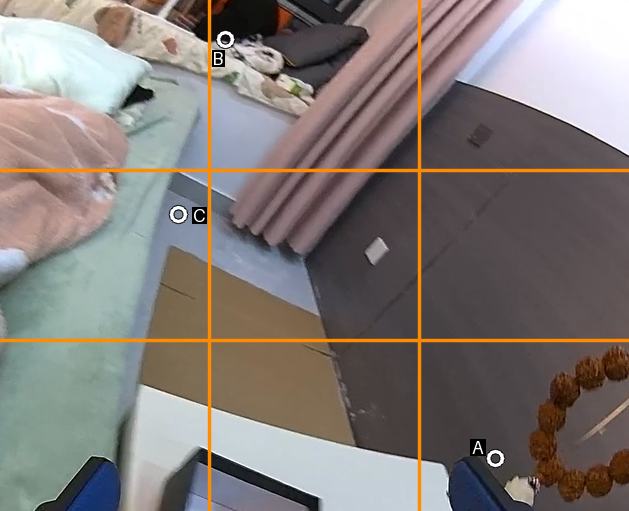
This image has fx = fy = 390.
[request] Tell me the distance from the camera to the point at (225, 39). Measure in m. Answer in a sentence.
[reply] Looking through the camera, the point at (225, 39) is about 1.61 m away.
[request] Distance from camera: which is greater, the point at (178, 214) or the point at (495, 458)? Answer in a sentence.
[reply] Between the point at (178, 214) and the point at (495, 458), the more distant from the lens is the point at (178, 214).
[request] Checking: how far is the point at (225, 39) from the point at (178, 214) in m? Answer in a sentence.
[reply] The actual distance between the point at (225, 39) and the point at (178, 214) is close to 0.87 m.
